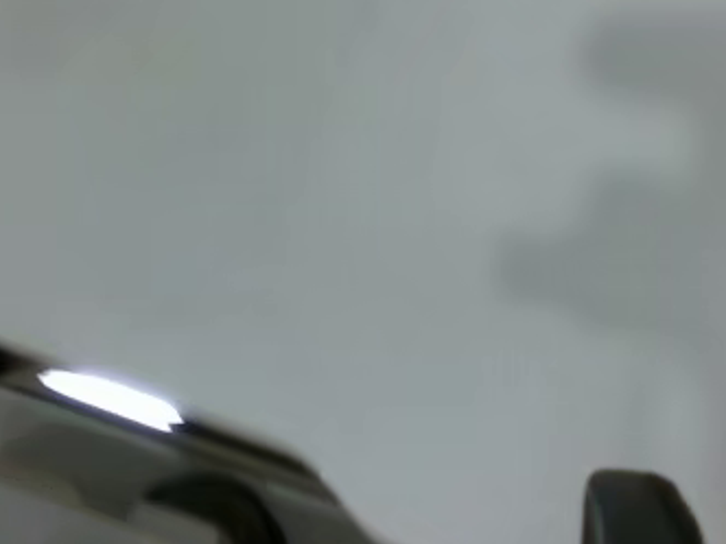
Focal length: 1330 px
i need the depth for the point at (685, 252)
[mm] 517 mm
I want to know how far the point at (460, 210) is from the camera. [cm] 52.7 cm
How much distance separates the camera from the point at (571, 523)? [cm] 53.5 cm
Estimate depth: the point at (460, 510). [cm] 54.1 cm
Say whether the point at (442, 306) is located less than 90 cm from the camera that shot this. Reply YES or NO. YES
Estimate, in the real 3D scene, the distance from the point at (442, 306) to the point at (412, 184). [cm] 5.0 cm
